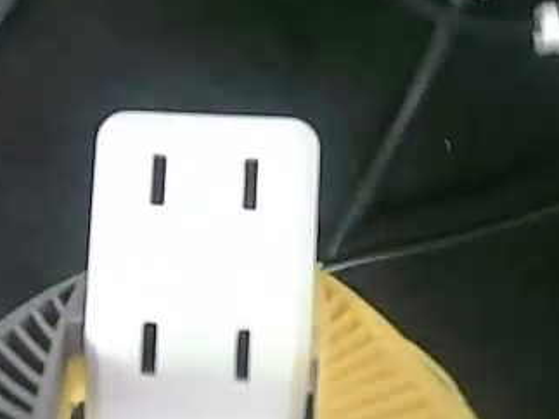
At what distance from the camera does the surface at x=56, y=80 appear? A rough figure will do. about 17 centimeters
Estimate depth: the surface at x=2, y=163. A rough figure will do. about 17 centimeters
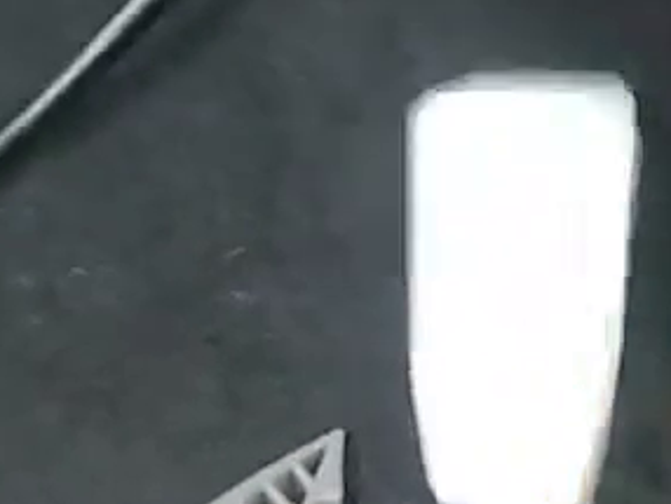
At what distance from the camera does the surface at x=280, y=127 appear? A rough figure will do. about 15 centimeters
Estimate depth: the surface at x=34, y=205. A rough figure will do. about 16 centimeters
